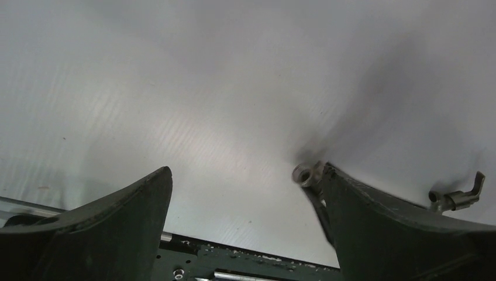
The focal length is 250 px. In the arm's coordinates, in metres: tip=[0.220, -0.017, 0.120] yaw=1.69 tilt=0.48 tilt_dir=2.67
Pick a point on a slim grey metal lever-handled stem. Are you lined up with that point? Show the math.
Slim grey metal lever-handled stem: pixel (459, 198)
Spot straight below the gripper: (216, 108)
Error right in the image: about 0.394 m
Error up in the image: about -0.195 m
Image right, in the arm's axes = (cos(yaw), sin(yaw)) = (cos(1.69), sin(1.69)) = (-0.119, 0.993)
Image up, in the arm's axes = (-sin(yaw), cos(yaw)) = (-0.993, -0.119)
Move = error right * image right + error up * image up = 0.394 * (-0.119, 0.993) + (-0.195) * (-0.993, -0.119) = (0.147, 0.414) m
New position = tip + move = (0.220, -0.017) + (0.147, 0.414) = (0.367, 0.397) m
Length of the move = sqrt(0.147^2 + 0.414^2) = 0.439 m
Lined up (within 0.02 m)? 0.439 >= 0.02, so no
